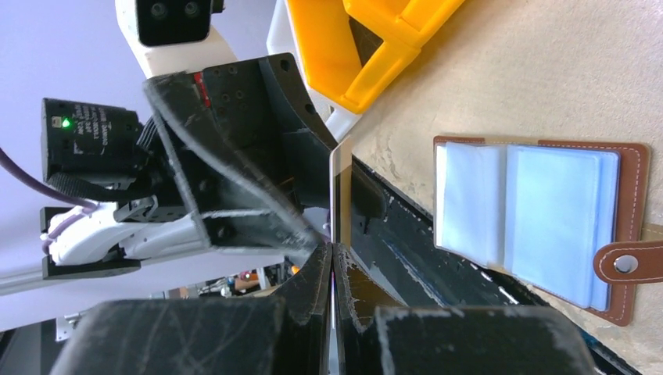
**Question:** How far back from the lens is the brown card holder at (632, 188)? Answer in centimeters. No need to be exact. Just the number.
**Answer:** 17

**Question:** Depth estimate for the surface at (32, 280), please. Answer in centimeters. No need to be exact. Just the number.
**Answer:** 66

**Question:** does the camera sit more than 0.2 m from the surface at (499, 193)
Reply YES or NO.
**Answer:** YES.

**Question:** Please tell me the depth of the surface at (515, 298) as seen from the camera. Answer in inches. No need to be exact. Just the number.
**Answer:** 10

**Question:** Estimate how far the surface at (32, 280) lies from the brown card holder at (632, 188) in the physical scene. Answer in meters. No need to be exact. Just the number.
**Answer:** 0.92

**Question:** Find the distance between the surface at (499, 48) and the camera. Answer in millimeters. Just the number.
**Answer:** 236

